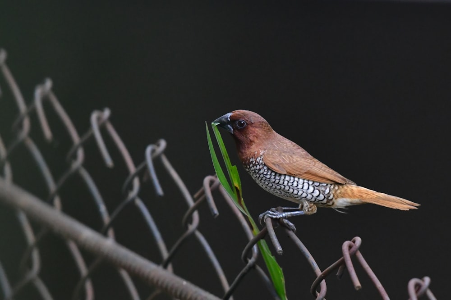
Input: Say the depth of the bird. Don't use digits.
Output: Forty-six centimetres.
Input: How far away from the viewer does point <216, 89> sit? Don't use digits.
Output: Sixty centimetres.
Input: At what distance from the camera does the green leaf located at <218, 166> appear? Don't use digits.
Output: Thirty-nine centimetres.
Input: What's the camera's distance to point <260, 165>? Don't use digits.
Output: Forty-five centimetres.
Input: please estimate depth for point <379, 11>
Don't use digits.
Output: Sixty-one centimetres.
Input: Camera-to-point <253, 138> range? Don't use digits.
Output: Forty-five centimetres.
Input: How distant is the bird located at <294, 170> from the green leaf located at <218, 166>? Don't use digits.
Output: Nine centimetres.
